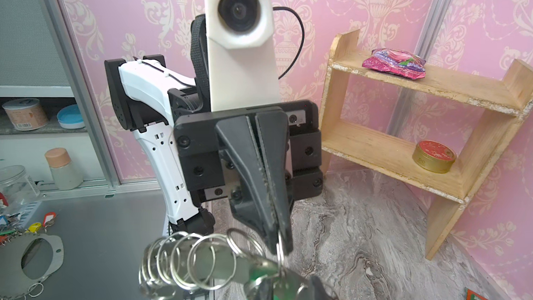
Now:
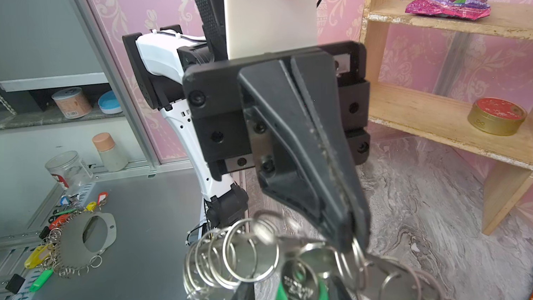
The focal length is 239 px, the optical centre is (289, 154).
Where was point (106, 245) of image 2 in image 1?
[50, 271]
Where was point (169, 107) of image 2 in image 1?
[144, 129]
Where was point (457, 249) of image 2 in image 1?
[404, 273]
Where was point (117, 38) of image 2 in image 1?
[90, 56]
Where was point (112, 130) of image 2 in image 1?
[69, 146]
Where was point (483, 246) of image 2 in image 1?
[426, 270]
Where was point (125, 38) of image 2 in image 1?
[107, 63]
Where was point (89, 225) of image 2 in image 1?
[30, 248]
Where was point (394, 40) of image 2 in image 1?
[354, 85]
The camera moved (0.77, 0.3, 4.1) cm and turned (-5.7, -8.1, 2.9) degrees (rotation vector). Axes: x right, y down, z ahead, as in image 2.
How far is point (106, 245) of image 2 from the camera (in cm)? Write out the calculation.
Match in image 1: (50, 271)
Lens distortion: small, but non-square pixels can throw off triangulation
Depth ≈ 58.5 cm
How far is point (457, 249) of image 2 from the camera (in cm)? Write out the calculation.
Match in image 1: (404, 273)
Lens distortion: small, but non-square pixels can throw off triangulation
Depth ≈ 56.7 cm
